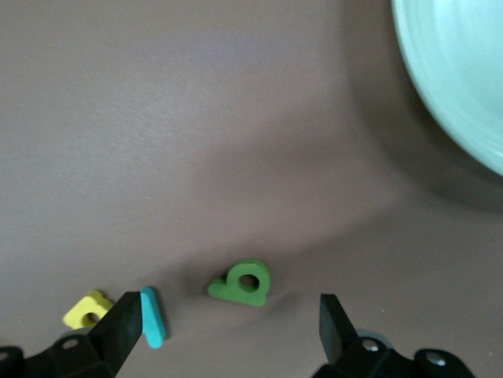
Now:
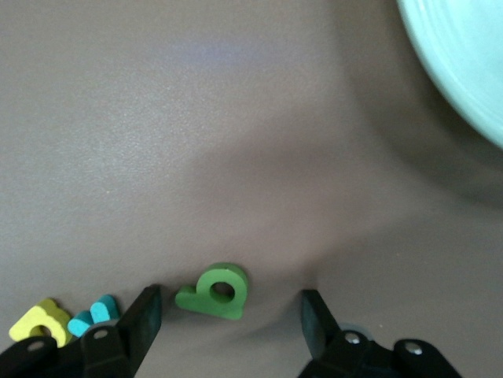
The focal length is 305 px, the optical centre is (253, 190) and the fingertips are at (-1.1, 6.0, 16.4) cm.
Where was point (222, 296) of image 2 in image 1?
[249, 286]
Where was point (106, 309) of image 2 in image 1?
[148, 298]
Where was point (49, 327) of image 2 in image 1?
[98, 314]
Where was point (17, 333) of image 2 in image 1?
[70, 320]
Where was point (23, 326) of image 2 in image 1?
[75, 313]
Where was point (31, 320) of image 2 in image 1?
[83, 309]
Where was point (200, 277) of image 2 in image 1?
[229, 270]
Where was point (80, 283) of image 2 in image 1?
[123, 276]
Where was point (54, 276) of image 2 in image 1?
[100, 271]
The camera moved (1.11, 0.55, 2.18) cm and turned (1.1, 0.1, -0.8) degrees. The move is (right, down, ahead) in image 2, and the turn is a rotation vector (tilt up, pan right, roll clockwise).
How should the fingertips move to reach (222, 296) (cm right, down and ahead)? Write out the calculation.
In image 1: (249, 286)
Lens distortion: small
With the camera's turn undone = (249, 286) rotated by (-1.1, -0.1, 0.8) degrees = (247, 292)
Shift in x = 247 - 222 = 25 px
Pixels from centre = 247 - 253 = -6 px
Depth = (focal length * move right - pixels from centre * move ahead) / shift = (305 * 1.11 - (-6) * 2.18) / 25 = (338.55 - (-13.08)) / 25 = 351.63 / 25 = 14.1 cm
Right of the camera = (x - centre x) * depth / focal length = (222 - 253) * 14.1 / 305 = -1.4 cm
Down from the camera = (y - centre y) * depth / focal length = (296 - 190) * 14.1 / 305 = 4.9 cm
Offset = (right, down, depth) - fingertips = (-1.4, 4.9, 14.1) - (-1.1, 6.0, 16.4) = (-0.3, -1.1, -2.3) cm
Between the fingers? maybe
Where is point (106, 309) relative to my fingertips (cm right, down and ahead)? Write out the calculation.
In image 1: (148, 298)
Lens distortion: small
With the camera's turn undone = (148, 298) rotated by (-1.1, -0.1, 0.8) degrees = (145, 303)
Shift in x = 145 - 106 = 39 px
Pixels from centre = 145 - 253 = -108 px
Depth = (focal length * move right - pixels from centre * move ahead) / shift = (305 * 1.11 - (-108) * 2.18) / 39 = (338.55 - (-235.44)) / 39 = 573.99 / 39 = 14.7 cm
Right of the camera = (x - centre x) * depth / focal length = (106 - 253) * 14.7 / 305 = -7.1 cm
Down from the camera = (y - centre y) * depth / focal length = (309 - 190) * 14.7 / 305 = 5.7 cm
Offset = (right, down, depth) - fingertips = (-7.1, 5.7, 14.7) - (-1.1, 6.0, 16.4) = (-6.0, -0.3, -1.7) cm
Between the fingers? no
